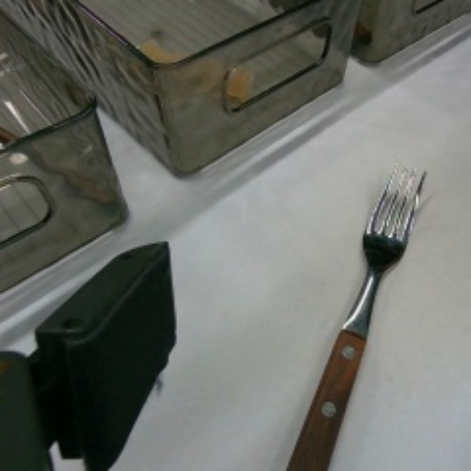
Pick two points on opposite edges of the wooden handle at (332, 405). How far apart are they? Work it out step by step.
True size ~ 1.3 cm
Edge pixels: (315, 399), (344, 409)
Size in the image = sqrt((344 - 315)**2 + (409 - 399)**2) = 31 px
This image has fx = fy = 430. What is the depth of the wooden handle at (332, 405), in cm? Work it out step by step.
Distance = focal length * true size / size in the image = 430 * 1.3 / 31 = 18.0 cm
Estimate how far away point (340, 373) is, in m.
0.188
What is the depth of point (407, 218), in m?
0.248
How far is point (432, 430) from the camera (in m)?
0.185
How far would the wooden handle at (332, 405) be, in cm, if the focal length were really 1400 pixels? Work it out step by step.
Distance = focal length * true size / size in the image = 1400 * 1.3 / 31 = 58.7 cm
